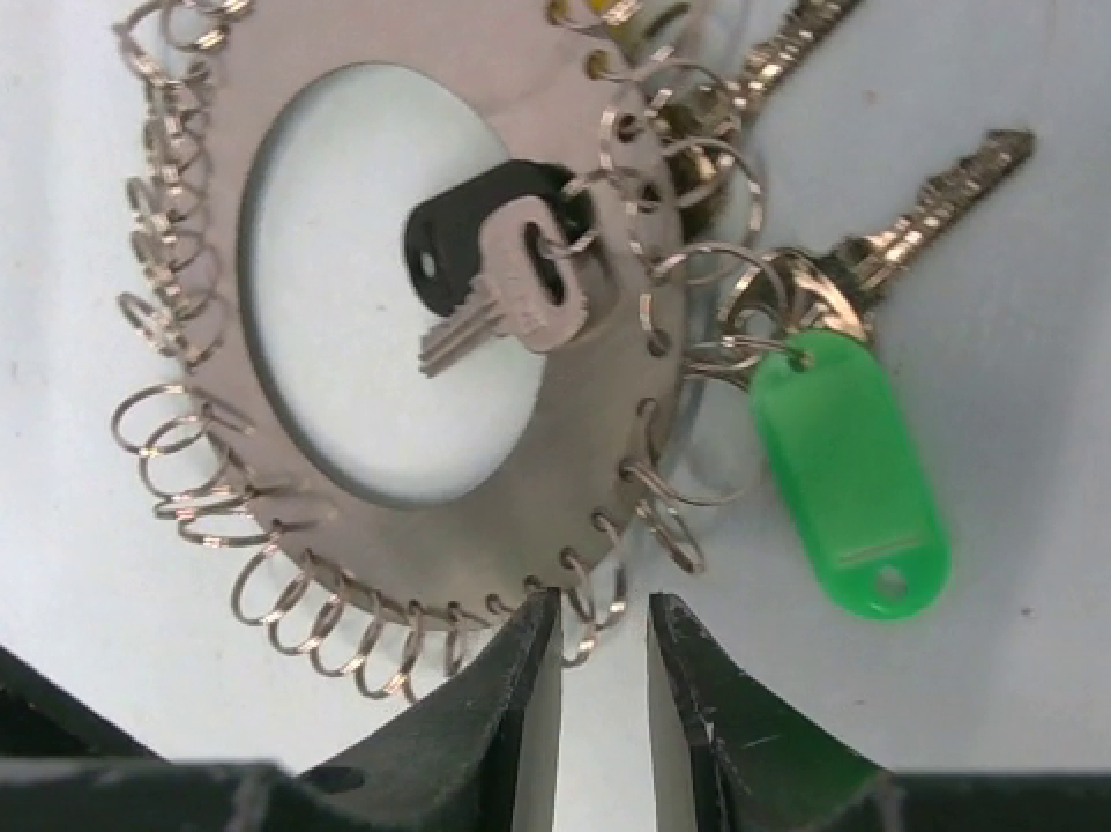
Q1. Panning a tight window horizontally from the green tag located at (848, 474) toward the silver key located at (532, 276): is that a pan to the left or right?
A1. left

Q2. If sunlight bounced off a mirror at the silver key located at (532, 276) and landed on the green tag located at (848, 474), which way in the frame would the reflected light travel, right or left?
A2. right

Q3. Suppose the image is a map with north at the bottom. Is the green tag located at (848, 474) north of the silver key located at (532, 276)?
A3. yes

